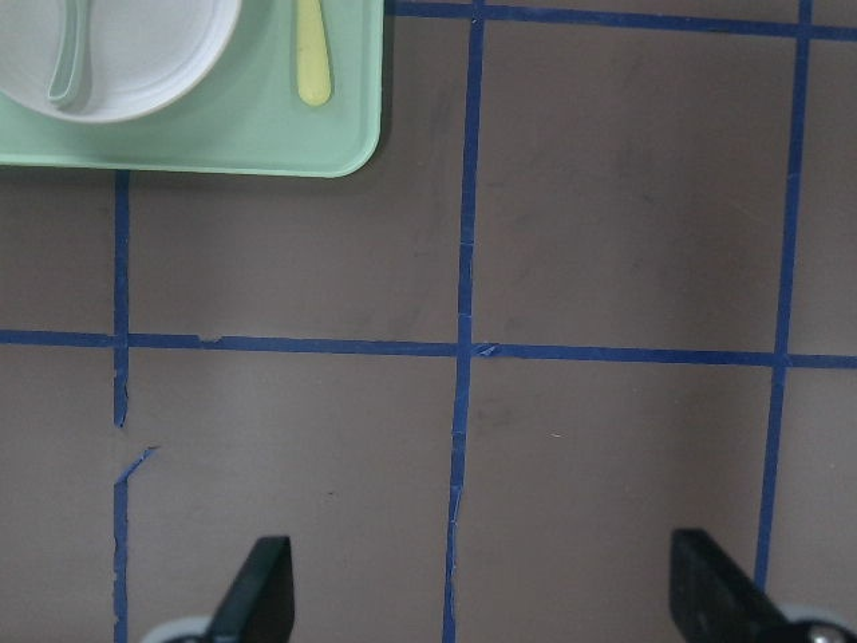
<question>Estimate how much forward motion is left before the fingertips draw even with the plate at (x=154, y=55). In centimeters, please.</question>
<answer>28.1</answer>
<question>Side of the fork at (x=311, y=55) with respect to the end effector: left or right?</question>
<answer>left</answer>
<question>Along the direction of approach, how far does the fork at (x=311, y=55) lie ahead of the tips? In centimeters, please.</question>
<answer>28.5</answer>
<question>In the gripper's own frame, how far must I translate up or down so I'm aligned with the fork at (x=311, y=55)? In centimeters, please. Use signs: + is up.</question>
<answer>21.2</answer>
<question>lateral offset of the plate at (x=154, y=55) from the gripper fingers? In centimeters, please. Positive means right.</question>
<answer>-20.2</answer>
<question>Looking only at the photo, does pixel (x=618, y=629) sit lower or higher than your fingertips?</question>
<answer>lower</answer>
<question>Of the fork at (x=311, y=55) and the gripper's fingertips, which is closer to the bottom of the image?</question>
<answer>the gripper's fingertips</answer>
